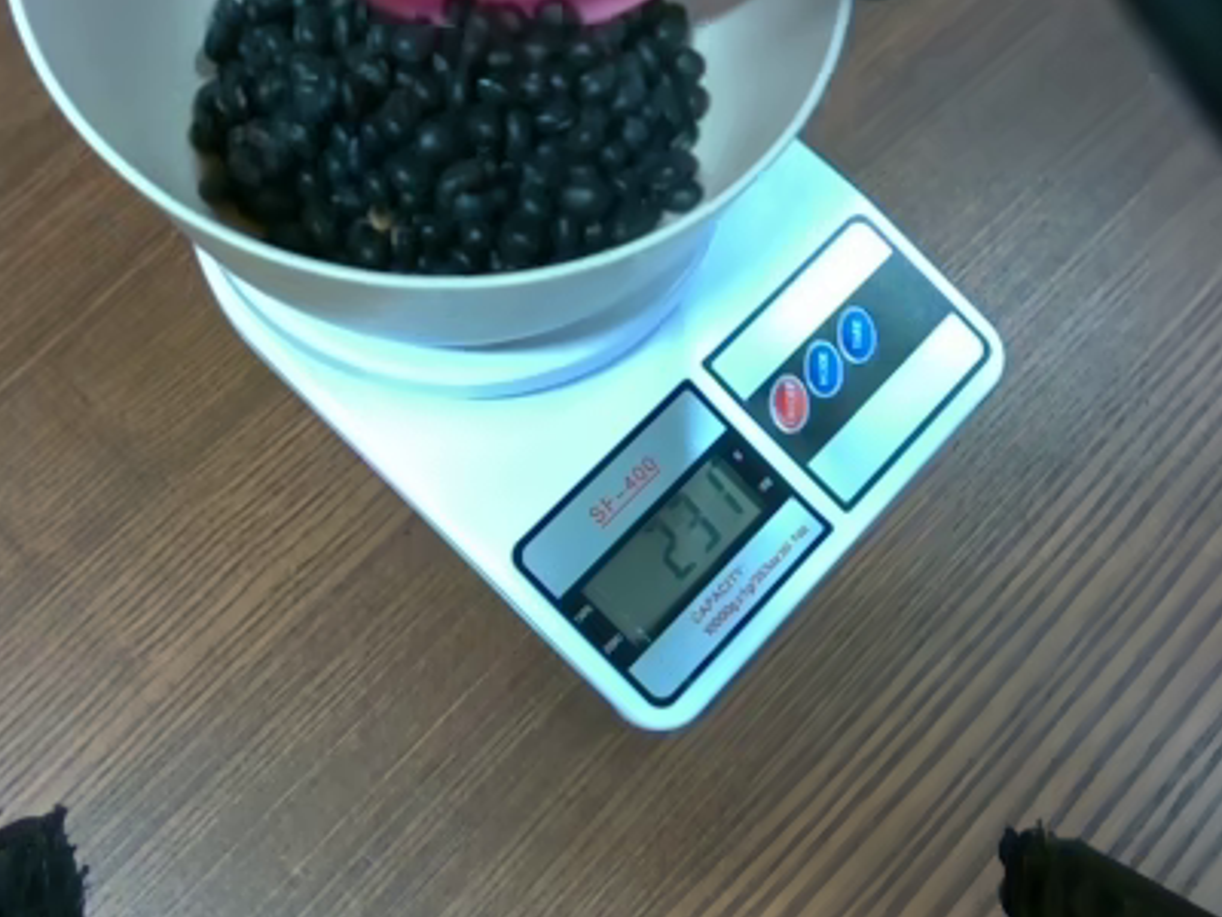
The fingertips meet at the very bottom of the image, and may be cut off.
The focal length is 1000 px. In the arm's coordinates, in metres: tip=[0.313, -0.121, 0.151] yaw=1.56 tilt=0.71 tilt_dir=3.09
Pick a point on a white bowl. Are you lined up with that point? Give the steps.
White bowl: pixel (111, 25)
Spot straight below the gripper: (535, 819)
Gap right in the picture ≈ -0.093 m
Gap up in the picture ≈ 0.162 m
Picture right, in the arm's axes = (cos(yaw), sin(yaw)) = (cos(1.56), sin(1.56)) = (0.011, 1.000)
Picture up, in the arm's axes = (-sin(yaw), cos(yaw)) = (-1.000, 0.011)
Move = gap right × picture right + gap up × picture up = -0.093 × (0.011, 1.000) + 0.162 × (-1.000, 0.011) = (-0.163, -0.091) m
Target = tip + move = (0.313, -0.121) + (-0.163, -0.091) = (0.150, -0.212) m
Length of the move = √((-0.163)² + (-0.091)²) = 0.187 m
Lined up (within 0.02 m)? 0.187 ≥ 0.02, so no
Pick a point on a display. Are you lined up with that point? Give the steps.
Display: pixel (688, 536)
Spot straight below the gripper: (535, 819)
Gap right in the picture ≈ 0.038 m
Gap up in the picture ≈ 0.071 m
Picture right, in the arm's axes = (cos(yaw), sin(yaw)) = (cos(1.56), sin(1.56)) = (0.011, 1.000)
Picture up, in the arm's axes = (-sin(yaw), cos(yaw)) = (-1.000, 0.011)
Move = gap right × picture right + gap up × picture up = 0.038 × (0.011, 1.000) + 0.071 × (-1.000, 0.011) = (-0.071, 0.039) m
Target = tip + move = (0.313, -0.121) + (-0.071, 0.039) = (0.242, -0.082) m
Length of the move = √((-0.071)² + 0.039²) = 0.081 m
Lined up (within 0.02 m)? 0.081 ≥ 0.02, so no
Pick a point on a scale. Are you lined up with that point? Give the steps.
Scale: pixel (655, 463)
Spot straight below the gripper: (535, 819)
Gap right in the picture ≈ 0.029 m
Gap up in the picture ≈ 0.090 m
Picture right, in the arm's axes = (cos(yaw), sin(yaw)) = (cos(1.56), sin(1.56)) = (0.011, 1.000)
Picture up, in the arm's axes = (-sin(yaw), cos(yaw)) = (-1.000, 0.011)
Move = gap right × picture right + gap up × picture up = 0.029 × (0.011, 1.000) + 0.090 × (-1.000, 0.011) = (-0.090, 0.030) m
Target = tip + move = (0.313, -0.121) + (-0.090, 0.030) = (0.223, -0.091) m
Length of the move = √((-0.090)² + 0.030²) = 0.095 m
Lined up (within 0.02 m)? 0.095 ≥ 0.02, so no
